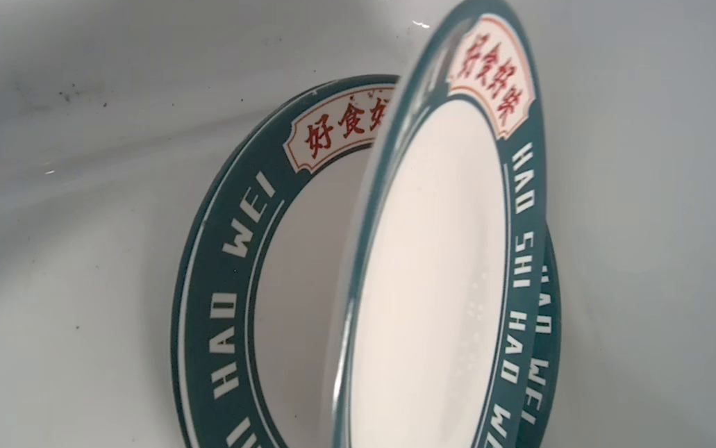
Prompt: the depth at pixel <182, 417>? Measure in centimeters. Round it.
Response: 13cm.

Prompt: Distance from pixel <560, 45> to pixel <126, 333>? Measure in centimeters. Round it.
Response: 20cm.

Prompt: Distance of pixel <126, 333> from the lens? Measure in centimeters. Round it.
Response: 14cm.

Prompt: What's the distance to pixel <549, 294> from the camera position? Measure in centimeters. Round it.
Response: 23cm.

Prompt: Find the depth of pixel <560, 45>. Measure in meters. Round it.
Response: 0.20m.

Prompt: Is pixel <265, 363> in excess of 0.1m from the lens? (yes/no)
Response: Yes.

